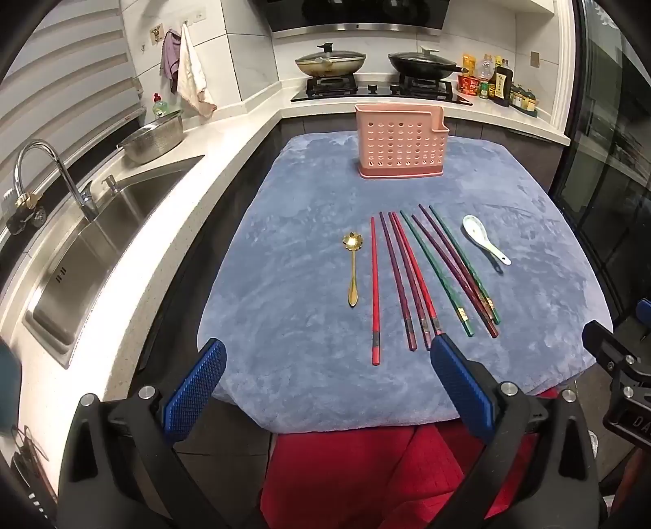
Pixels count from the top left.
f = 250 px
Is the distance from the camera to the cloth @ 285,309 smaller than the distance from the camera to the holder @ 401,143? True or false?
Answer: True.
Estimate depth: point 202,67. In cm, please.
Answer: About 63.4 cm.
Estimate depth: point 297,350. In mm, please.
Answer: About 277 mm.
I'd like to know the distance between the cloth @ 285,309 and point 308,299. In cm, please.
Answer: About 3.3 cm.
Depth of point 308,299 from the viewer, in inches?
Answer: About 12.6 in.
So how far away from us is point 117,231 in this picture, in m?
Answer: About 0.573 m.
